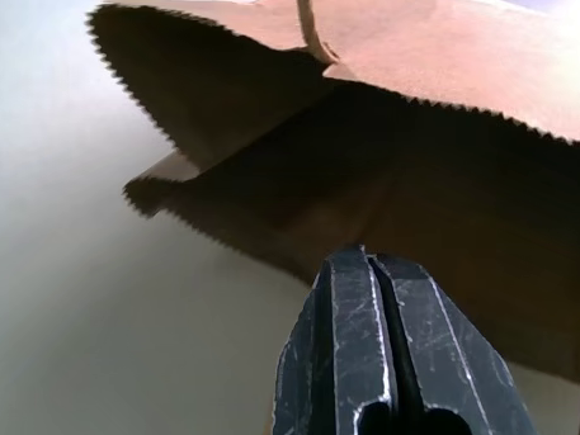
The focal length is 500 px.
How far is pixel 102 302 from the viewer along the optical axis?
160 millimetres

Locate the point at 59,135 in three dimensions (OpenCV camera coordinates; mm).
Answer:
(-101, -36, 225)

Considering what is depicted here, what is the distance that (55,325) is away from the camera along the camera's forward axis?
0.158m

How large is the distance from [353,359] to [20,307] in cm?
14.0

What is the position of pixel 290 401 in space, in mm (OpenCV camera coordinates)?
(0, 23, 63)

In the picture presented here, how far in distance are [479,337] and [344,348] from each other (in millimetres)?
18

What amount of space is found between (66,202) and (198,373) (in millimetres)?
93

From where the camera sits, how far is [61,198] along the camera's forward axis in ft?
0.640

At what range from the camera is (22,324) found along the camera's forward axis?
0.161 metres

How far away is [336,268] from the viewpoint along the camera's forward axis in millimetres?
77

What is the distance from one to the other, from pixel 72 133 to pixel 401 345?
0.659ft

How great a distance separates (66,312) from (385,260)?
0.118 meters

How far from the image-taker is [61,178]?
0.204 m

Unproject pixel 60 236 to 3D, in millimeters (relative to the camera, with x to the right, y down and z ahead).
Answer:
(-80, 7, 182)

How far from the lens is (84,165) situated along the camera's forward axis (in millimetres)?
207

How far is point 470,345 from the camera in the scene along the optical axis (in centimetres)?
6.4

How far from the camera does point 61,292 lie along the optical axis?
166 mm
